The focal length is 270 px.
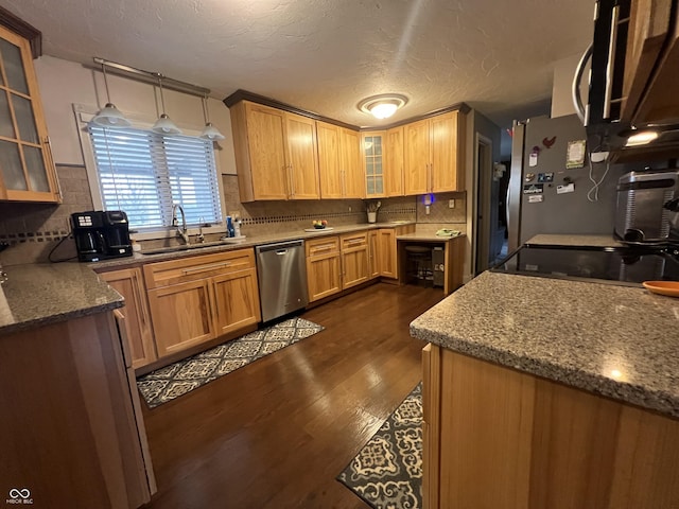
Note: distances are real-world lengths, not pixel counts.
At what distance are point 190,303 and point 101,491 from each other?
4.29 feet

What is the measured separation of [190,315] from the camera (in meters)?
2.20

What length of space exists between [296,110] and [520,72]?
232 cm

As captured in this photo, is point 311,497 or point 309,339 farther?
point 309,339

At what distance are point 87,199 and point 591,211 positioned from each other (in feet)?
12.8

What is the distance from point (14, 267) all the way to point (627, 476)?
3005 mm

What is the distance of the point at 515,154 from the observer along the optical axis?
2.39 m

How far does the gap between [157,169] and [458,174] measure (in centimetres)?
341

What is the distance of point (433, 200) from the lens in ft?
13.6

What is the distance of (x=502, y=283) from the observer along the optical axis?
92 centimetres

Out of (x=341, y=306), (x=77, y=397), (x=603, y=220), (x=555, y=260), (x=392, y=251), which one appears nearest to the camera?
(x=77, y=397)

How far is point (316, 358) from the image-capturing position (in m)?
2.15

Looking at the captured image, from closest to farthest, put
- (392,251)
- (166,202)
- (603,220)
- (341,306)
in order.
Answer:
(603,220), (166,202), (341,306), (392,251)

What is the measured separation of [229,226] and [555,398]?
9.67 feet

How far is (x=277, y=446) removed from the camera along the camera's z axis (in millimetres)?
1380

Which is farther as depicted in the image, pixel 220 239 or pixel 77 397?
pixel 220 239

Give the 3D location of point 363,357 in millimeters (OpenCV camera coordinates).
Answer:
(186, 804, 2139)

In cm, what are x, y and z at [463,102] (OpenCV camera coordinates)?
(150, -185, 334)

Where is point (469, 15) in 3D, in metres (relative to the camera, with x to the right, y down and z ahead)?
(0.85, -1.56, 1.80)

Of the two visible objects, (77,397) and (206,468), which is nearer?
(77,397)

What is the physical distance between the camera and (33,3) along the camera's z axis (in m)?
1.51

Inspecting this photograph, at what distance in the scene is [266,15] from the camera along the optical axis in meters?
1.70

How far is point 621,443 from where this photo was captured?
1.43 feet
